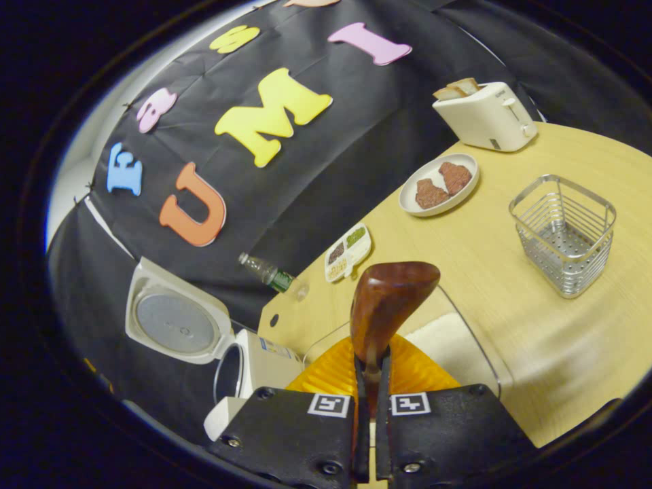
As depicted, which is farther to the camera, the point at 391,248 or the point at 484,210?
the point at 391,248

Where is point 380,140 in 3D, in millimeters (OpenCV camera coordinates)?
(164, -388, 631)

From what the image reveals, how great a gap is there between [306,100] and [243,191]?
42.5 cm

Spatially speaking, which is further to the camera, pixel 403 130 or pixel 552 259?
pixel 403 130

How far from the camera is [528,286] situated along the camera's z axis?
0.170 metres

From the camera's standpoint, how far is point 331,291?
1.777 feet

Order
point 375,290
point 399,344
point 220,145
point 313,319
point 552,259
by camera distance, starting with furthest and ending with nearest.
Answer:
point 220,145 → point 313,319 → point 552,259 → point 399,344 → point 375,290

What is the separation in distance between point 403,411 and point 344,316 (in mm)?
398

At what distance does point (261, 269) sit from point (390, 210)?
15.40 inches

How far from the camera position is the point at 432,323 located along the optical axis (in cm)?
25.6

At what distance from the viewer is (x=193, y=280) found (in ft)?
2.909

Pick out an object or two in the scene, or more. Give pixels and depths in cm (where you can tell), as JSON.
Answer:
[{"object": "wooden spoon", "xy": [388, 305], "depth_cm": 7.7}, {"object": "cooker", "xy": [249, 356], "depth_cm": 28.3}, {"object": "wooden table", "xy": [541, 326], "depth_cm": 12.7}, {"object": "wire chopstick holder", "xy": [565, 234]}, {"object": "water bottle", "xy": [266, 272]}]

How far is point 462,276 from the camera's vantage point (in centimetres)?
26.6

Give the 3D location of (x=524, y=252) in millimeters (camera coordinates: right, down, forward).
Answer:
(254, 10, 197)

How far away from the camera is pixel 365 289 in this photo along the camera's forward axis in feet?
0.261

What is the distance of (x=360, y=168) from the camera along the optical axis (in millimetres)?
684

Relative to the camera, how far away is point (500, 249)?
0.771 ft

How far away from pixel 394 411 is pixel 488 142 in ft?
1.753
